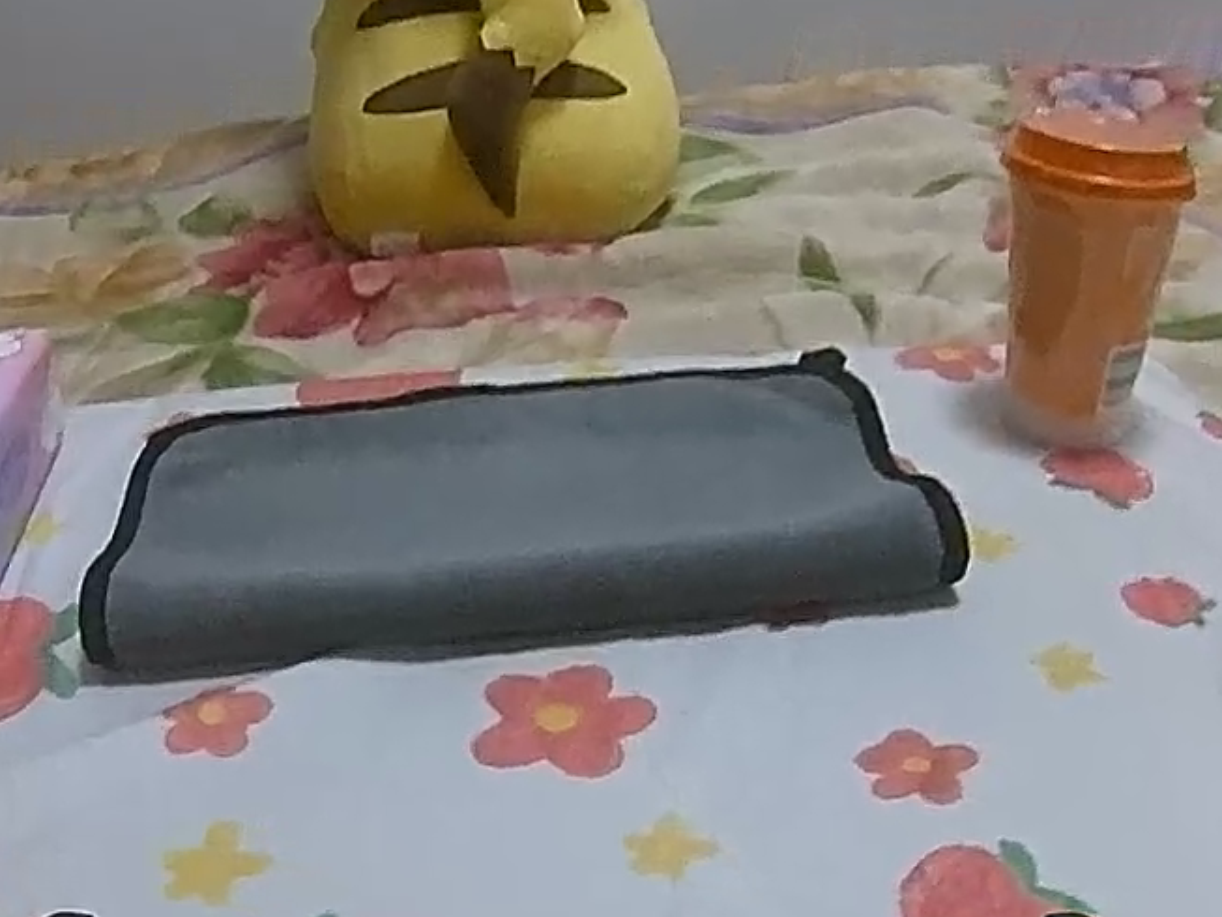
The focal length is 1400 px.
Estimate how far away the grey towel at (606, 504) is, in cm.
53.0
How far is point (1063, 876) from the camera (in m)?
0.362
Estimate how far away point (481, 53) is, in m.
0.750
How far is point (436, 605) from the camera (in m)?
0.454
